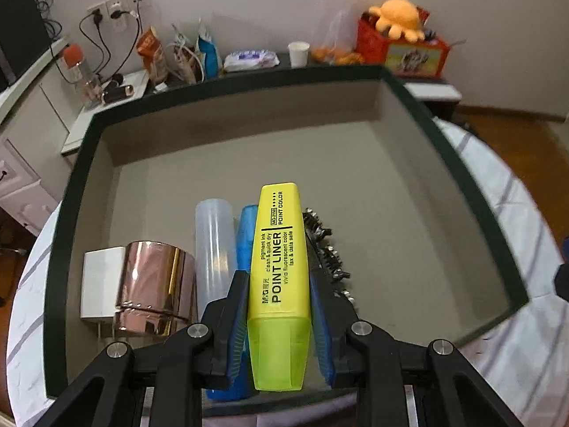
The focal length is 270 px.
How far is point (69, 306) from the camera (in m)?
0.130
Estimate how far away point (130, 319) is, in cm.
11.8
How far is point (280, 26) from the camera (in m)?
0.846
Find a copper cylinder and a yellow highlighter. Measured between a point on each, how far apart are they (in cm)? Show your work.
Copper cylinder: at (156, 303), depth ≈ 12.5 cm
Yellow highlighter: at (278, 293), depth ≈ 10.3 cm
Gap in the image plane ≈ 6.5 cm
Depth gap = 12.5 − 10.3 = 2.2 cm
Distance = √(gap in the image plane² + depth gap²) = √(6.5² + 2.2²) = 6.9 cm
